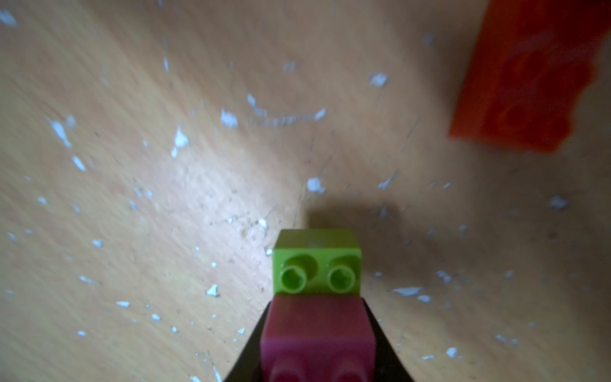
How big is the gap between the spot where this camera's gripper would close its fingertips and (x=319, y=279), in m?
0.026

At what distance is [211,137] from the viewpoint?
10.2 cm

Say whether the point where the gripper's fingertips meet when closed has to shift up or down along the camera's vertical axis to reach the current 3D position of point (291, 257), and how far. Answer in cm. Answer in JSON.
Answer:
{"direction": "up", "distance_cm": 2.8}

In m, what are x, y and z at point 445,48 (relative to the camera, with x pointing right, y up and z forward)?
(0.059, 0.057, 0.092)

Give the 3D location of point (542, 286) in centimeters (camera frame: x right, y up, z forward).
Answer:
(12.4, -4.8, 11.3)

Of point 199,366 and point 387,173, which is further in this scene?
point 199,366

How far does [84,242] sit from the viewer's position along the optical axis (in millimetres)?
115

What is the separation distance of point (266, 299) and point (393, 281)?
0.229 feet

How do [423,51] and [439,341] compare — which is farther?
[439,341]

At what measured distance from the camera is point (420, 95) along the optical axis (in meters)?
0.096

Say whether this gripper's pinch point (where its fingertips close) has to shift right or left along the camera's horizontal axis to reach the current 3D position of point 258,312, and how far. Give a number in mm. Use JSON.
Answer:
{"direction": "left", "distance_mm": 28}

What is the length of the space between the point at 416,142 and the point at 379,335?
76 millimetres

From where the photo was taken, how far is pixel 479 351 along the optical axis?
0.122m

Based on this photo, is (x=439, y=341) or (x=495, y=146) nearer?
(x=495, y=146)

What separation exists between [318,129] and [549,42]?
8.7 centimetres

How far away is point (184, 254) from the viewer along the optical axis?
0.375 feet

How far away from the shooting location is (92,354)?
12.9 cm

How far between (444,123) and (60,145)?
183mm

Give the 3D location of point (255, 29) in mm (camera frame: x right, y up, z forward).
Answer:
(-23, 64, 92)

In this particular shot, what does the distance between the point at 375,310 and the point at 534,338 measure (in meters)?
0.090

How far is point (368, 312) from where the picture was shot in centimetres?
8.3

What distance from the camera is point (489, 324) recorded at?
118 mm

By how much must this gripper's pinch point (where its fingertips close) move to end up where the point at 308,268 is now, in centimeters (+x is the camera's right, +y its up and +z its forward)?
(0.0, 2.4, -1.8)

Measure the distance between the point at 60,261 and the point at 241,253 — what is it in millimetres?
101

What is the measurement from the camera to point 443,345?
0.398ft
